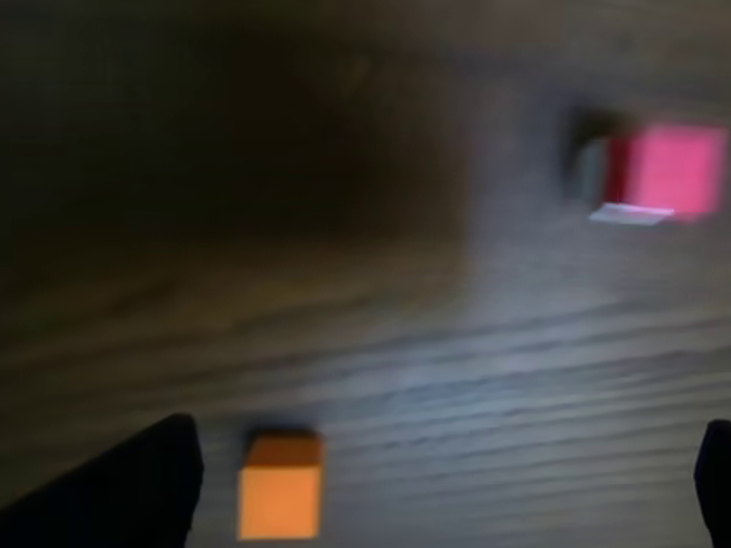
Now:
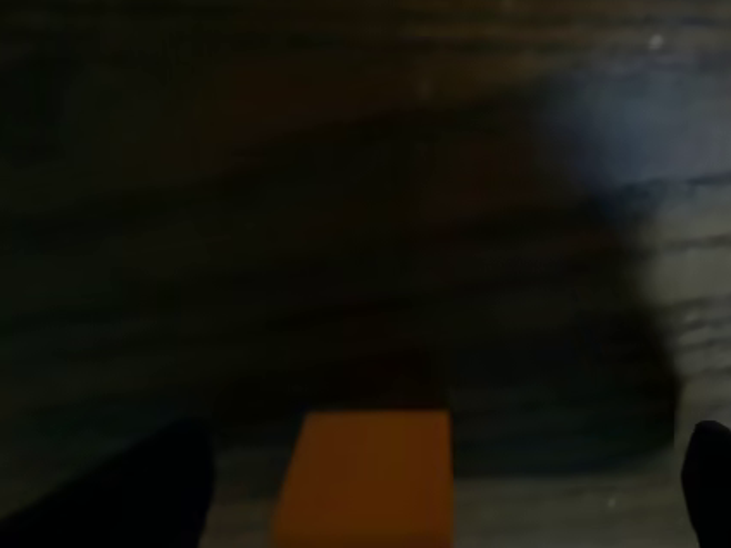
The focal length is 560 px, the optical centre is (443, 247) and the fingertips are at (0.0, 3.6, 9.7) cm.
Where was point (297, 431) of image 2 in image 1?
[253, 439]
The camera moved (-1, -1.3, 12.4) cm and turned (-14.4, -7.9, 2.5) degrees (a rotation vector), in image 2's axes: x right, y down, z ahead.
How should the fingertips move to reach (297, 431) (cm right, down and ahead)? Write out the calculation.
In image 1: (253, 439)
Lens distortion: small
Corrected for the turn = (253, 439) rotated by (14.4, 7.9, -2.5) degrees = (348, 293)
Disparity in y = 293 − 431 = -138 px
Pixels from centre = 293 − 247 = 46 px
Depth = (focal length × move down − pixels from centre × move ahead) ÷ disparity = (560 × (-1.3) − 46 × 12.4) ÷ (-138) = (-728 − 570.4) ÷ (-138) = -1298.4 ÷ (-138) = 9.4 cm
Right of the camera = (x − centre x) × depth ÷ focal length = (297 − 443) × 9.4 ÷ 560 = -2.5 cm
Down from the camera = (y − centre y) × depth ÷ focal length = (431 − 247) × 9.4 ÷ 560 = 3.1 cm
From the fingertips = (right, down, depth) − fingertips = (-2.5, 3.1, 9.4) − (0.0, 3.6, 9.7) = (-2.5, -0.5, -0.3) cm
Between the fingers? maybe
